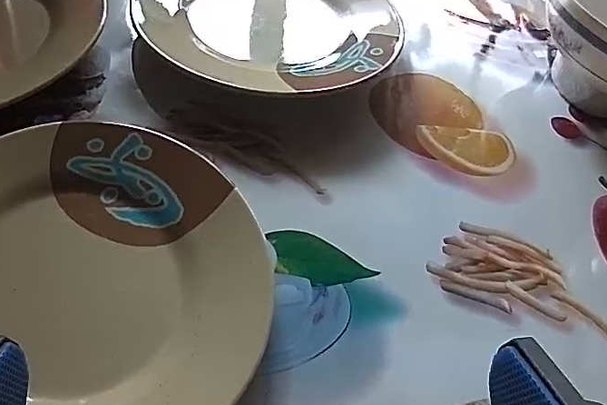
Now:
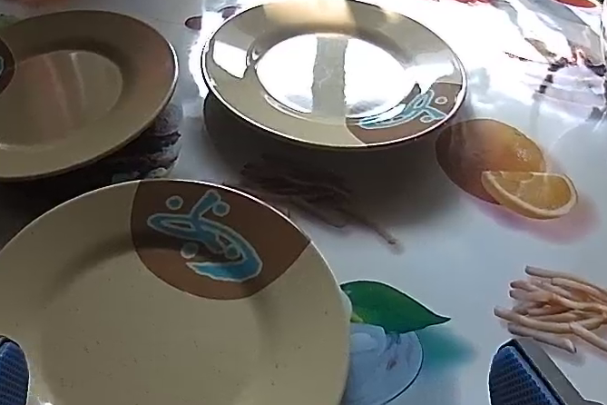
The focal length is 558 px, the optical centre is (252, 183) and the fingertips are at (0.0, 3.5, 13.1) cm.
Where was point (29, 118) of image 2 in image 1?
out of view
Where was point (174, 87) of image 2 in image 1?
[102, 29]
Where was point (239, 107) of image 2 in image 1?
[169, 51]
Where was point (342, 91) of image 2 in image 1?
[277, 39]
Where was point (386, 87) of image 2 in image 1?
[320, 36]
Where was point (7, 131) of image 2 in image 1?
out of view
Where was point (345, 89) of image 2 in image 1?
[280, 38]
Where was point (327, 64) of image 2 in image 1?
[262, 12]
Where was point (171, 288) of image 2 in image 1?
[88, 234]
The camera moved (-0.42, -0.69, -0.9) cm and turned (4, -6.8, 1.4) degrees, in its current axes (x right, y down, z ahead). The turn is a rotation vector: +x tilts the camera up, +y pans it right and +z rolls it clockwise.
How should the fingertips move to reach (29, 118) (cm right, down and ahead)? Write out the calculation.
Same point in image 1: out of view, so can't triangulate
Depth ≈ 28.7 cm
Right of the camera ≈ -12.2 cm
Down from the camera ≈ -3.6 cm
Offset = (right, down, depth) − fingertips = (-12.2, -3.6, 28.7) − (0.0, 3.5, 13.1) = (-12.2, -7.1, 15.6) cm
Between the fingers? no
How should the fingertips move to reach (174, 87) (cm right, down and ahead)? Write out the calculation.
Same point in image 1: (102, 29)
Lens distortion: too large to triangulate
Depth ≈ 28.9 cm
Right of the camera = (x − centre x) × depth / focal length = (174 − 252) × 28.9 / 558 = -4.0 cm
Down from the camera = (y − centre y) × depth / focal length = (87 − 183) × 28.9 / 558 = -5.0 cm
Offset = (right, down, depth) − fingertips = (-4.0, -5.0, 28.9) − (0.0, 3.5, 13.1) = (-4.0, -8.5, 15.8) cm
Between the fingers? no
